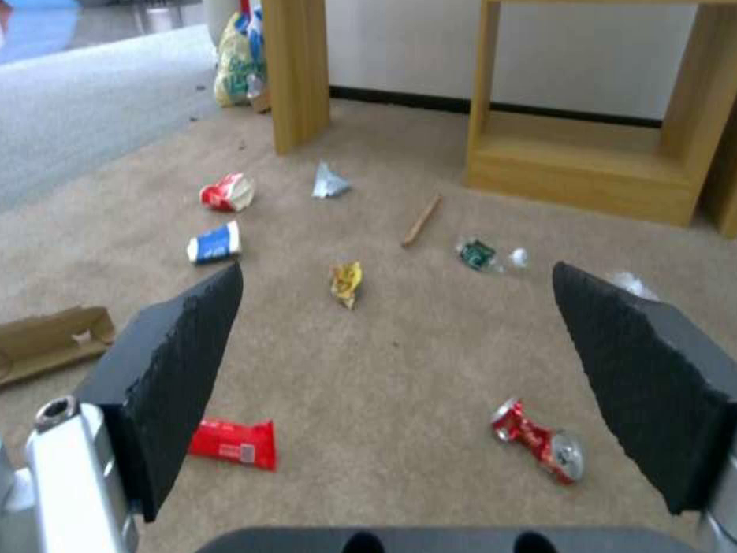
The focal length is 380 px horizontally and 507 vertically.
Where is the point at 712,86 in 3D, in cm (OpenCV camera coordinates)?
(84.1, -35.0, 93.1)

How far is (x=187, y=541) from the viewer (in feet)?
1.59

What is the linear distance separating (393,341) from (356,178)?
63.2cm

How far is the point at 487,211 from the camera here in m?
1.07

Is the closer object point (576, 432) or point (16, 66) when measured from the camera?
point (576, 432)

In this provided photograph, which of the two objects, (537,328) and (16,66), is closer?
(537,328)

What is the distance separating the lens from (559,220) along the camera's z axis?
1.02m

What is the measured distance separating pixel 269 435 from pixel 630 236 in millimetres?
941

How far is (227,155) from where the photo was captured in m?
1.42

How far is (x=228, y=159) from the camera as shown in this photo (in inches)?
54.75

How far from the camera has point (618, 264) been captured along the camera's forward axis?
0.88 meters

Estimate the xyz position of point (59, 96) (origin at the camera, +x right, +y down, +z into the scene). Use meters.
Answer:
(-1.700, -0.743, 2.080)

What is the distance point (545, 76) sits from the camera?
5.095 feet

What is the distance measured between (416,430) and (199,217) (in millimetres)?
804

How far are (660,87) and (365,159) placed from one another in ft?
3.70

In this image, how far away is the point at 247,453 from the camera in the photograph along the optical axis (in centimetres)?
54.6

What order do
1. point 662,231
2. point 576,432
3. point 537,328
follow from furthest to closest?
point 662,231
point 537,328
point 576,432

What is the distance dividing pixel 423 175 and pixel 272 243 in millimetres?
539

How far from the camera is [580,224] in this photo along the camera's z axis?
3.303 feet

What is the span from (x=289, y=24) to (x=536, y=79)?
99.9 centimetres

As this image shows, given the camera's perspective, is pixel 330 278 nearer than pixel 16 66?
Yes

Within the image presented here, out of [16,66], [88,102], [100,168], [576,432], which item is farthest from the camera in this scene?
[16,66]

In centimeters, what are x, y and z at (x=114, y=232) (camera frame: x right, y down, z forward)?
(-69.5, -9.0, 103.6)
